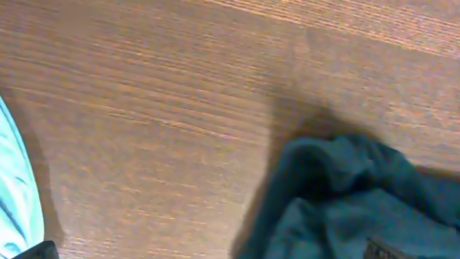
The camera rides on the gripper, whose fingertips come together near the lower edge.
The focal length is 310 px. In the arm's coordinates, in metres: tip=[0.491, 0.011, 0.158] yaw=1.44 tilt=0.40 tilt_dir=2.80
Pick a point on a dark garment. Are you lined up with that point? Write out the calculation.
Dark garment: pixel (348, 194)
Where the gripper would land: (193, 174)
Error right in the image: about 0.131 m
Error up in the image: about -0.015 m
Image right, in the arm's axes = (cos(yaw), sin(yaw)) = (cos(1.44), sin(1.44)) = (0.130, 0.991)
Image up, in the arm's axes = (-sin(yaw), cos(yaw)) = (-0.991, 0.130)
Move = error right * image right + error up * image up = 0.131 * (0.130, 0.991) + (-0.015) * (-0.991, 0.130) = (0.032, 0.128) m
Target = tip + move = (0.491, 0.011) + (0.032, 0.128) = (0.523, 0.139) m
Distance to move = sqrt(0.032^2 + 0.128^2) = 0.132 m
Lined up (within 0.02 m)? 0.132 >= 0.02, so no
